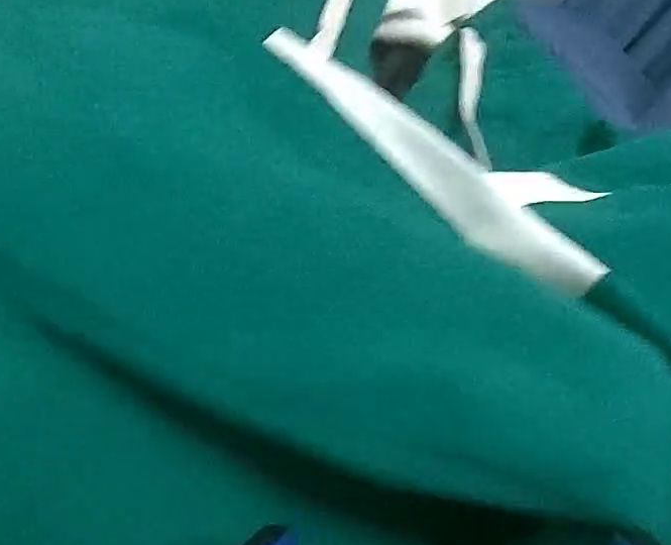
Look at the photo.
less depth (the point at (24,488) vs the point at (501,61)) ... The point at (24,488)
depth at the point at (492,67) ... 451 mm
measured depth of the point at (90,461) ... 177 mm
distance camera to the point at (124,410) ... 189 mm
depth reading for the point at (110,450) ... 181 mm
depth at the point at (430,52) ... 468 mm
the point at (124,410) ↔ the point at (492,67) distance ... 343 mm
